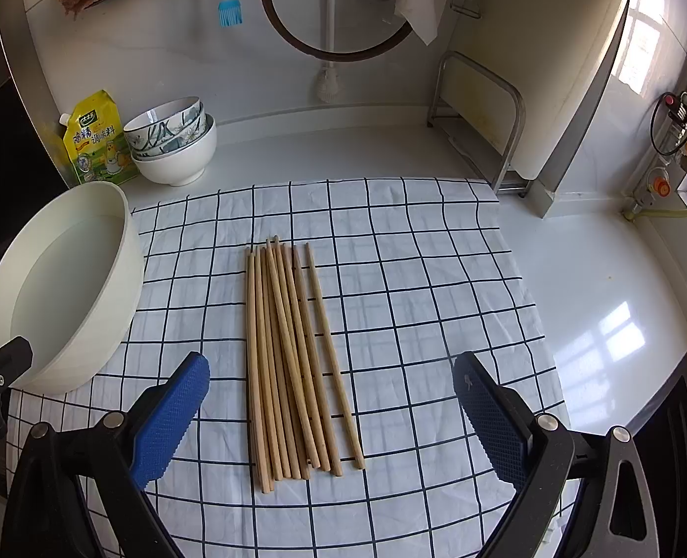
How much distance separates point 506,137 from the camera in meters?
0.329

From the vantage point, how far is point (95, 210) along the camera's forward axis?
12.76 inches

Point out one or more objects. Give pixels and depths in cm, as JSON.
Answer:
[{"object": "checked cloth", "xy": [428, 287], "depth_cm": 31.1}, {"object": "chopsticks", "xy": [295, 362], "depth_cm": 25.9}]

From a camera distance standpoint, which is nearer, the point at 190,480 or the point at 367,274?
the point at 190,480

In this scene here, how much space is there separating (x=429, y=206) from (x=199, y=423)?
0.347 m

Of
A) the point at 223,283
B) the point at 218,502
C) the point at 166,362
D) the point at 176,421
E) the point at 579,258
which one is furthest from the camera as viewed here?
the point at 579,258

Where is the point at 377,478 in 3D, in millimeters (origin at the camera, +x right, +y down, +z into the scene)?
(29, 164, 210)

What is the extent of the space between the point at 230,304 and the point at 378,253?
0.169 metres

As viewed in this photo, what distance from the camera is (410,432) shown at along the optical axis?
0.763ft

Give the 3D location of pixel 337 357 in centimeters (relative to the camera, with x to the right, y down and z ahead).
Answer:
(-0.5, 7.1, 27.0)

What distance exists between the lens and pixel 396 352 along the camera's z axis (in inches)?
10.78

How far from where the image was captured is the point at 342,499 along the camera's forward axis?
199 mm

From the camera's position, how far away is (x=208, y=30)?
298mm

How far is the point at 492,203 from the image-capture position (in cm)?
35.2

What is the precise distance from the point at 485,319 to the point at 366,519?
0.223m

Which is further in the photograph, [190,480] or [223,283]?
[223,283]

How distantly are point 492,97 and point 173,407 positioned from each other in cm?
45.5

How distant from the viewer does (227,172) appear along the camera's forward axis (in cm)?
41.8
